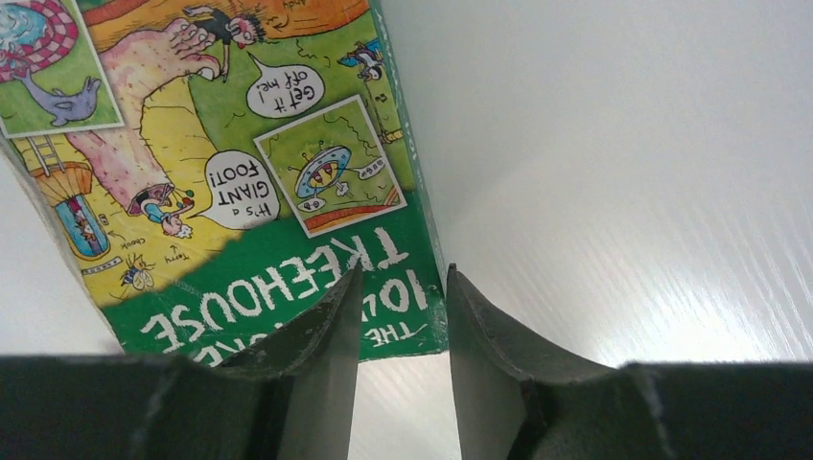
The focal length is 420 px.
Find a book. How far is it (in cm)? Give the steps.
Location: (210, 144)
Opposite edges: (30, 186), (420, 171)
Apparent span = √((420 − 30)² + (186 − 171)²) = 390 px
Real span ≈ 13.4 cm
Depth = focal length × real span / apparent span = 420 × 13.4 / 390 = 14.4 cm
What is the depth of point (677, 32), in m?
0.125
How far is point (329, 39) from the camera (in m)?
0.125
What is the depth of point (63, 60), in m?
0.130
